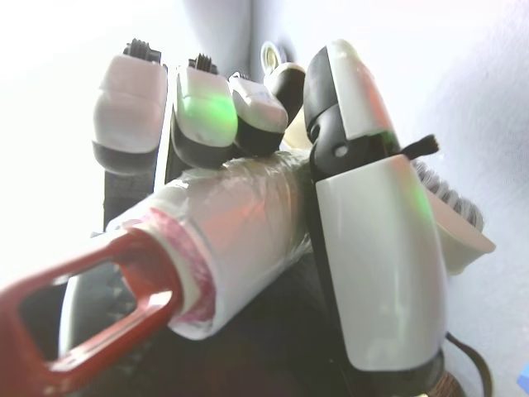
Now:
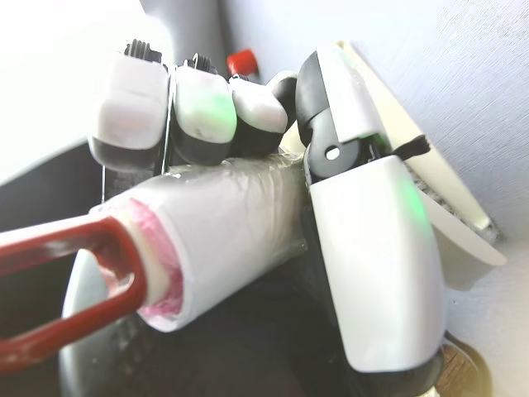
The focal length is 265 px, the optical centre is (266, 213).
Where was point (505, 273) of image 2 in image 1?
[449, 295]
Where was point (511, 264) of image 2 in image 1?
[450, 288]
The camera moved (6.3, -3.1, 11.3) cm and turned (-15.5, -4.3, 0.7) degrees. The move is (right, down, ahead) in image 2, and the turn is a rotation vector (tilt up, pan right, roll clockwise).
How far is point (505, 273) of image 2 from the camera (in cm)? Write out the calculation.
Same point in image 1: (449, 295)
Lens distortion: too large to triangulate
Estimated depth: about 18.0 cm
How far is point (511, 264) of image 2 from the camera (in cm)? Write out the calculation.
Same point in image 1: (450, 288)
Lens distortion: too large to triangulate
Estimated depth: about 17.2 cm
